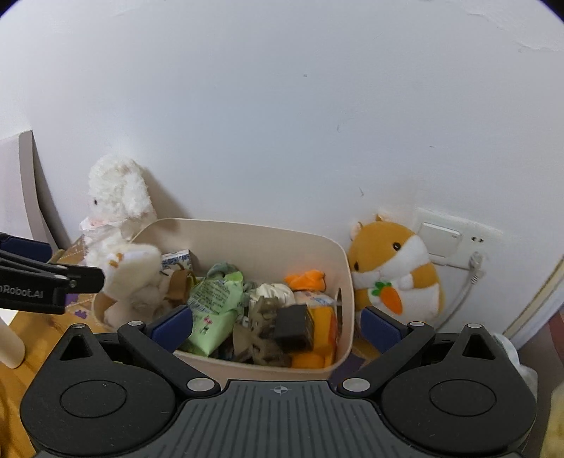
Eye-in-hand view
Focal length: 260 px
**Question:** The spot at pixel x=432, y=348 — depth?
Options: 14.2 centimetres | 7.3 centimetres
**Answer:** 7.3 centimetres

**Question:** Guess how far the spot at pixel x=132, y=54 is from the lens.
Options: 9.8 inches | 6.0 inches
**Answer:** 9.8 inches

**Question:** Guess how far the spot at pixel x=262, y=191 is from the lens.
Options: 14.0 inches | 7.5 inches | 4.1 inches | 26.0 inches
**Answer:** 14.0 inches

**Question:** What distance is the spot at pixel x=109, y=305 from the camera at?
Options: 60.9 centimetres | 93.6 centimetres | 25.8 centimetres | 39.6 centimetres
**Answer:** 25.8 centimetres

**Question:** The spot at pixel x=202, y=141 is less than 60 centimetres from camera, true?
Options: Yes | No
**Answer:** Yes

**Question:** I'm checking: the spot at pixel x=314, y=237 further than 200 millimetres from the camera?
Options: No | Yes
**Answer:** Yes

